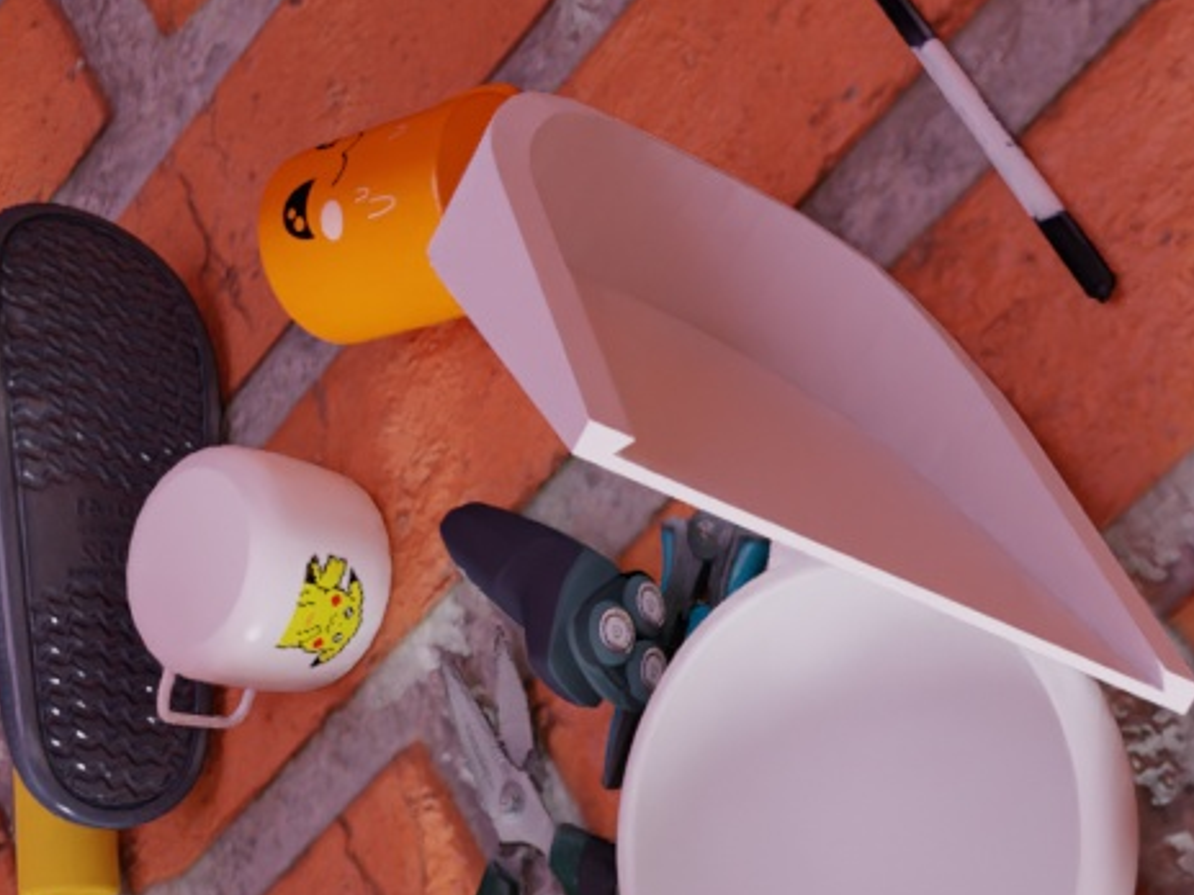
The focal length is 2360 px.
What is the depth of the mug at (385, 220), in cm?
90.6
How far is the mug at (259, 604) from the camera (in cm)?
94.0
